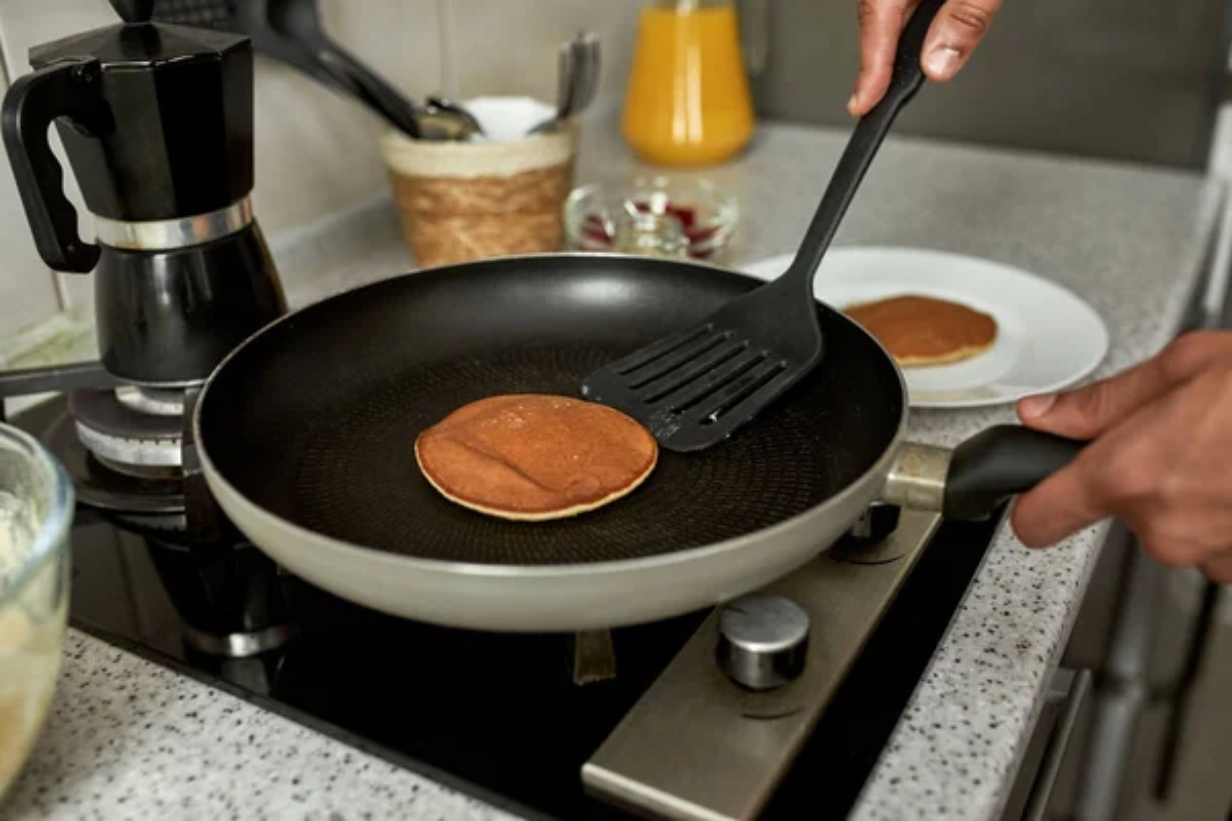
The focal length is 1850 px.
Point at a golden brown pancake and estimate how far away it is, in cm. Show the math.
Location: (534, 456)
Endpoints: (415, 456), (658, 456)
Span in pixels = 658 − 415 = 243 px
Real span ≈ 10.8 cm
Distance = focal length × real span / span in pixels = 1850 × 10.8 / 243 = 82.2 cm
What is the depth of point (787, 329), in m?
0.883
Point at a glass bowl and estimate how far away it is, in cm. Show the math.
Location: (660, 200)
Endpoints: (565, 212), (738, 216)
Span in pixels = √((738 − 565)² + (216 − 212)²) = 173 px
Real span ≈ 10.6 cm
Distance = focal length × real span / span in pixels = 1850 × 10.6 / 173 = 113.4 cm
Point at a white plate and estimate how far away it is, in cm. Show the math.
Location: (986, 286)
Endpoints: (748, 265), (1097, 364)
Span in pixels = √((1097 − 748)² + (364 − 265)²) = 363 px
Real span ≈ 20.6 cm
Distance = focal length × real span / span in pixels = 1850 × 20.6 / 363 = 105.0 cm
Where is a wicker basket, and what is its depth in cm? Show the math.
Location: (481, 196)
Endpoints: (395, 200), (571, 187)
Span in pixels = √((571 − 395)² + (200 − 187)²) = 176 px
Real span ≈ 10.3 cm
Distance = focal length × real span / span in pixels = 1850 × 10.3 / 176 = 108.3 cm
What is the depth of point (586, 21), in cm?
138.6
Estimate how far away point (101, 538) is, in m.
0.863
